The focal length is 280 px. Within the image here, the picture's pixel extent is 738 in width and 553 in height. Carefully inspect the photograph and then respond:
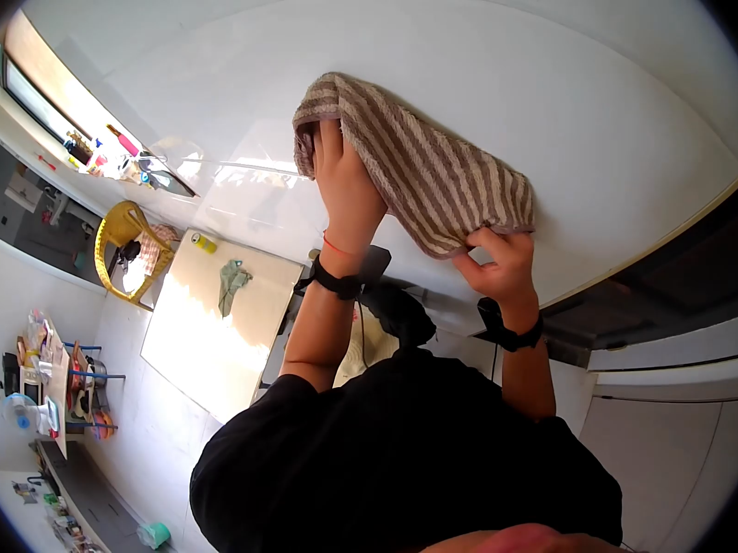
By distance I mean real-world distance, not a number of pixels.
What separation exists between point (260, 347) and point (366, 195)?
1.01 m

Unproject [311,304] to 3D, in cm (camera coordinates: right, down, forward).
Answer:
(-7.7, 3.8, 37.7)

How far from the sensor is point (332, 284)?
0.35m

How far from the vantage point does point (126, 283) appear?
1.44 meters

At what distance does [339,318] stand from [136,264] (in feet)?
6.36

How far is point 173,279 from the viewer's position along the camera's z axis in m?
1.23

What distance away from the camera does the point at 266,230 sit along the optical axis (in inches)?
48.04

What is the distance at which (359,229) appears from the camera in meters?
0.31

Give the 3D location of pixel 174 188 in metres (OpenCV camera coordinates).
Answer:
(-0.598, -0.271, 0.691)

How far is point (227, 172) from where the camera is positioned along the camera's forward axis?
1.48 metres

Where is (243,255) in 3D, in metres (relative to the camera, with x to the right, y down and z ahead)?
(-0.573, -0.096, 1.207)

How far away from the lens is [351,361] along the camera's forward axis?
3.259ft

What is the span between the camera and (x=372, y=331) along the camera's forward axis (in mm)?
1094

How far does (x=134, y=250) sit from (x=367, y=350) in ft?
6.10

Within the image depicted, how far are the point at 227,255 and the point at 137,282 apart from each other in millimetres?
961

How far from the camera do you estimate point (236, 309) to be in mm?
1139

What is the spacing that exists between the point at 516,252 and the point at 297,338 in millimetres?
308
